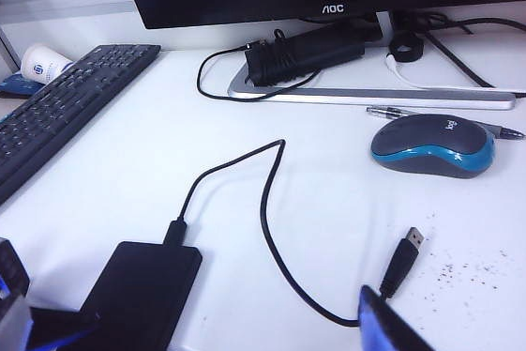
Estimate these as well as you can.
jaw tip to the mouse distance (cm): 31
